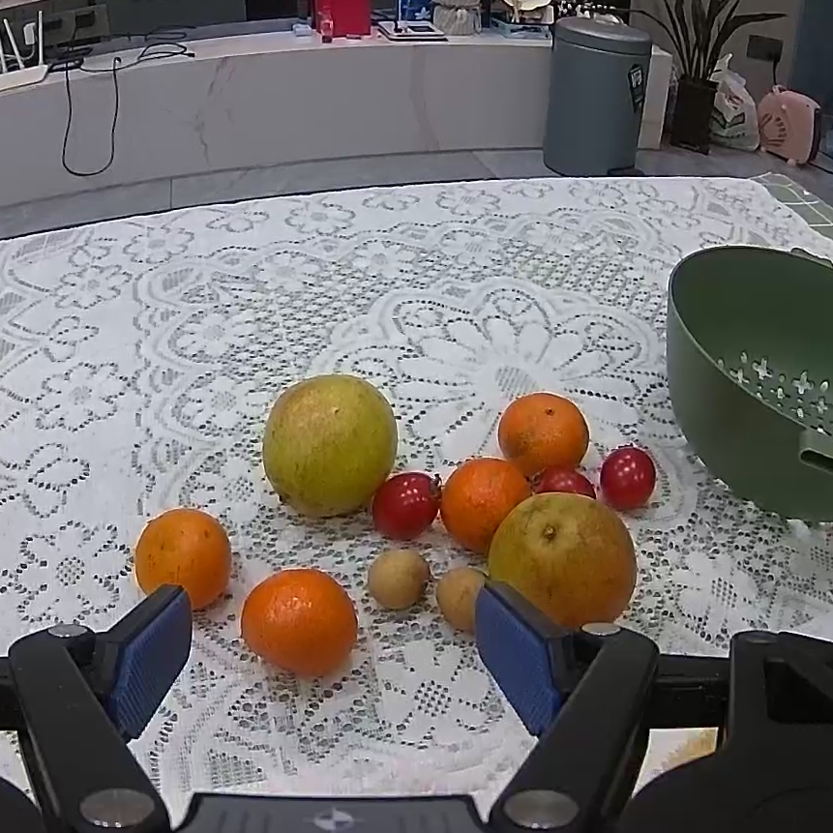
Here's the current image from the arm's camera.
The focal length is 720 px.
Suppose the picture is rotated 270 degrees counterclockwise. Is the green colander bowl located at (814, 398) then in the top or bottom half? Answer: Bottom.
Shooting from very close at one fixed distance, which of the green colander bowl located at (814, 398) or the orange located at (298, 616) would need fewer photos stitched together to cover all of it? Answer: The orange.
Should the robot plan a wider path for the green colander bowl located at (814, 398) than for the orange located at (298, 616)? Answer: Yes.
